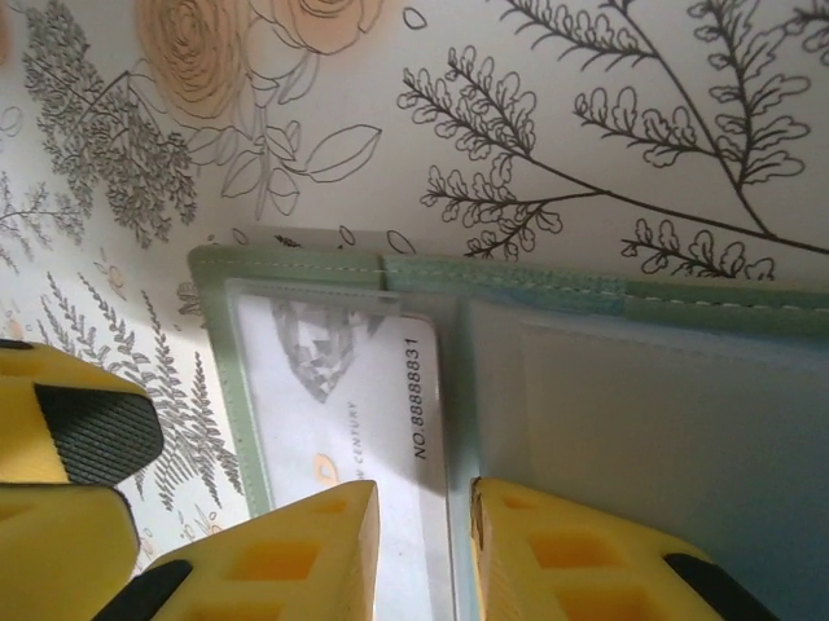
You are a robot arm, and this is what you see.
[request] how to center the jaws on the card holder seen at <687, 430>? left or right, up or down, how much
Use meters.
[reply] Shift 0.037 metres right and 0.026 metres up.
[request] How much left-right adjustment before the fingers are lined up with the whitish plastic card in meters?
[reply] Close to 0.017 metres left.
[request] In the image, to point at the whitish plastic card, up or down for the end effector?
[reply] Go up to aim at the whitish plastic card.
